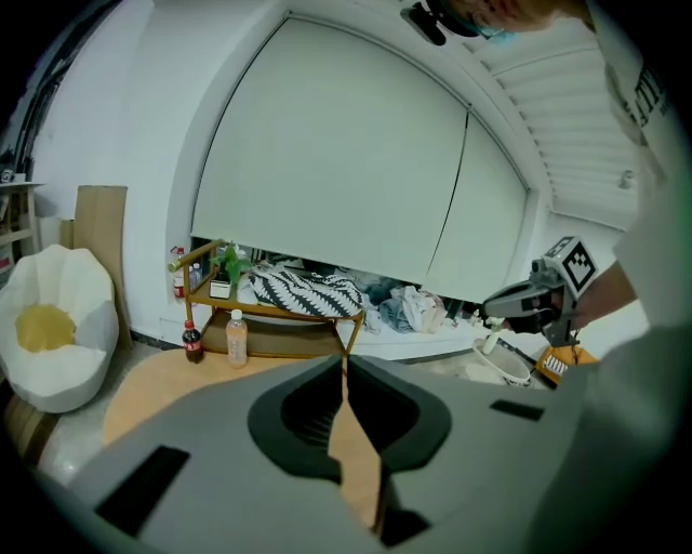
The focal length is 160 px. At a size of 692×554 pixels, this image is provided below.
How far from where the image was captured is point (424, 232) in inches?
47.43

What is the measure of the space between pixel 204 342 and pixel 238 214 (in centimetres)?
68.6

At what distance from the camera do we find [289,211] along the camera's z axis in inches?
34.58

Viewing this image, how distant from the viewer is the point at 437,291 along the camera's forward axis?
1484 mm

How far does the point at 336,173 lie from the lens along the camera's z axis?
2.885 ft

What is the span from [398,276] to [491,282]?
163.7 cm

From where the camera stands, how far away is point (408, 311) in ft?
4.057

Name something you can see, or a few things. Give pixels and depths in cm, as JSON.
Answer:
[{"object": "wooden shelf", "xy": [275, 312], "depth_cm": 52.6}, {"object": "striped cloth", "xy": [303, 289], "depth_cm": 57.3}]

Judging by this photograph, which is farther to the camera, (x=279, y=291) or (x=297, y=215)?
(x=297, y=215)

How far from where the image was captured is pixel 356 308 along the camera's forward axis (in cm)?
63.3

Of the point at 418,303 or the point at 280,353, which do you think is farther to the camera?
the point at 418,303

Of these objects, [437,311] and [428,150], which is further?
[437,311]

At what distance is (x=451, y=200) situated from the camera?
1191 millimetres

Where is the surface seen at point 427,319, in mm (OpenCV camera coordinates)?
(680, 350, 1265)

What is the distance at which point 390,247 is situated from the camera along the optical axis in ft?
3.792

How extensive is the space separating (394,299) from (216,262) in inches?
50.55

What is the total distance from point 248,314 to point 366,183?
3.428ft

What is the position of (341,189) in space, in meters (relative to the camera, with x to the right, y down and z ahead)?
(-0.032, -0.535, 0.920)
